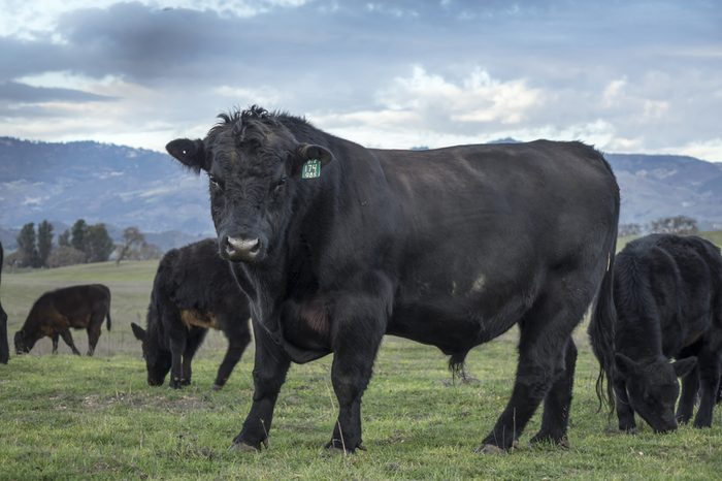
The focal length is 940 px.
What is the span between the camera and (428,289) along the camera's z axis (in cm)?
868

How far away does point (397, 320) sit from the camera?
8.72m

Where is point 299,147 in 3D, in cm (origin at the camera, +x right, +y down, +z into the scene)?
(-54, -82, 818)

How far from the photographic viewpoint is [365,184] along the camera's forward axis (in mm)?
8617

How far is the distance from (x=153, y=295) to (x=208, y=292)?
147 cm

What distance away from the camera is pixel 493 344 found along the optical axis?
26.0 m

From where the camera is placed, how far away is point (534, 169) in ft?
31.5

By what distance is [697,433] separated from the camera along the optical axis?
10.6m

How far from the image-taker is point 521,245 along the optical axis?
912 cm

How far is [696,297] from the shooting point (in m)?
12.5

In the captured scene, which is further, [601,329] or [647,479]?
[601,329]

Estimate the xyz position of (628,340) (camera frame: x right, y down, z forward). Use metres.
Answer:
(3.30, 1.23, 11.53)

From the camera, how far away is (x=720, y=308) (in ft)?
41.9

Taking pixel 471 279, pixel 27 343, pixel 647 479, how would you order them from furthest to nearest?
pixel 27 343, pixel 471 279, pixel 647 479

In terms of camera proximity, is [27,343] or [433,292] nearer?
[433,292]

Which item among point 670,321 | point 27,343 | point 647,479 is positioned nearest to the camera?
point 647,479

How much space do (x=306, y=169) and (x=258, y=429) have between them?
2.54 meters

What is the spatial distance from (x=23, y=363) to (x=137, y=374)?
2333mm

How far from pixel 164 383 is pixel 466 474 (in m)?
10.00

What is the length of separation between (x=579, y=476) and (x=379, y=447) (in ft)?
6.93

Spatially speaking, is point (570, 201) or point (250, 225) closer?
point (250, 225)

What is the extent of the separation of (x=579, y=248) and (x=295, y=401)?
5.48m

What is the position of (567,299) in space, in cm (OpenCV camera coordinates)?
(204, 59, 923)
